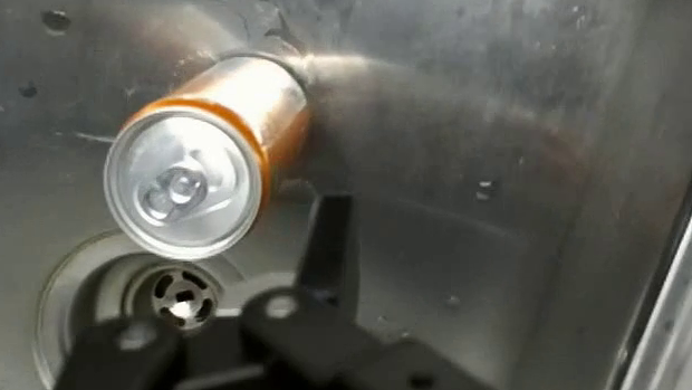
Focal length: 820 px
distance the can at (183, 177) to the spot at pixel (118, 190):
2cm
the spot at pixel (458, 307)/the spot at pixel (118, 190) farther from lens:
The spot at pixel (458, 307)
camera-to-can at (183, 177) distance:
28cm
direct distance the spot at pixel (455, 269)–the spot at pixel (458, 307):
2cm
